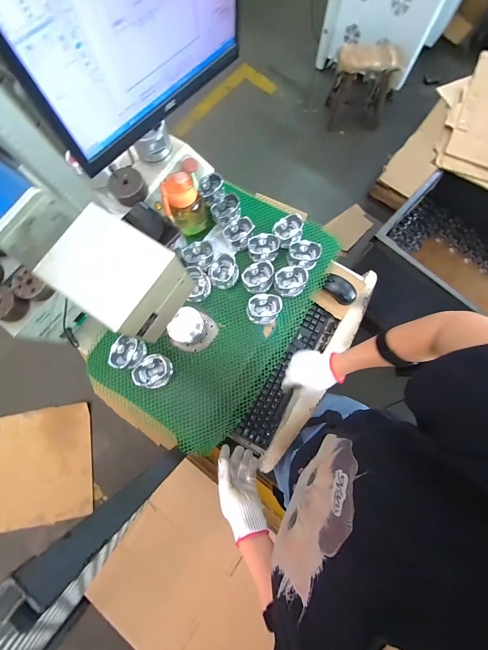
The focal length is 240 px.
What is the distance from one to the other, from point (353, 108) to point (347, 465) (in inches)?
83.71

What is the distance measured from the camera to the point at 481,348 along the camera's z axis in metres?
0.20

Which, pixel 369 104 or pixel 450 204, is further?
pixel 369 104

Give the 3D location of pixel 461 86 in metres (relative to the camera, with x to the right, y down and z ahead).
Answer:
(0.726, -0.799, 0.802)

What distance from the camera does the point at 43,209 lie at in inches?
11.53

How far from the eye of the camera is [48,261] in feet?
0.81

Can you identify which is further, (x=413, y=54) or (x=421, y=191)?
(x=413, y=54)

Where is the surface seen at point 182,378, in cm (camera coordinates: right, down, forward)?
(-15.6, 13.5, 60.7)

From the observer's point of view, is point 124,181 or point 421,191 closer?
point 124,181

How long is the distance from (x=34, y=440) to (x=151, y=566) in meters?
0.94

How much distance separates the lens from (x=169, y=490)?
0.83 m

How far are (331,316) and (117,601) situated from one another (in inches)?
45.85

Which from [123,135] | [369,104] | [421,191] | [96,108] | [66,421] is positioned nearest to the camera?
[96,108]

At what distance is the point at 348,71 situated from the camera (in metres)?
1.34

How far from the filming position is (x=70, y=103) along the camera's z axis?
36.2 centimetres

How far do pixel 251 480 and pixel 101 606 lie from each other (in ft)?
2.71

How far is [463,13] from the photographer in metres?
1.49

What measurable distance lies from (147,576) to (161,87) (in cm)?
136.5

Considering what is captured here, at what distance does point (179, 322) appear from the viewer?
55.4 centimetres

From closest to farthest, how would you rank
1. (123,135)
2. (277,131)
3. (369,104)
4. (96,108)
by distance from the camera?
(96,108) < (123,135) < (369,104) < (277,131)

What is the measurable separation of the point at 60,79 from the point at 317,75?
6.797 ft

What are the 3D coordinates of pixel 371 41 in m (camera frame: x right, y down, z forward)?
(0.751, -1.678, 1.420)

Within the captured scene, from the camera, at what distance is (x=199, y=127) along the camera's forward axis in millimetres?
1752
